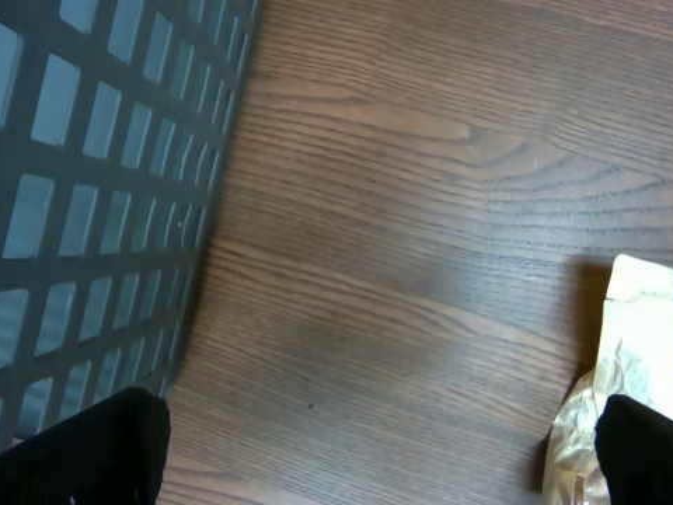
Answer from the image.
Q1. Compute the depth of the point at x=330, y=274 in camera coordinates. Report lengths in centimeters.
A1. The camera is 32.0 centimeters from the point at x=330, y=274.

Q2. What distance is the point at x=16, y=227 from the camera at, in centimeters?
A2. That's 14.4 centimeters.

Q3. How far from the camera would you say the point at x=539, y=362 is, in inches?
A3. Maybe 11.7 inches.

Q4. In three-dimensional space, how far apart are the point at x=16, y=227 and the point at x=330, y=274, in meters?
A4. ~0.200 meters

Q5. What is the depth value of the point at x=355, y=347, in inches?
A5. Looks like 12.5 inches.

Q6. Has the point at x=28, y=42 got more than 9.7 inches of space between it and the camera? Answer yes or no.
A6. no

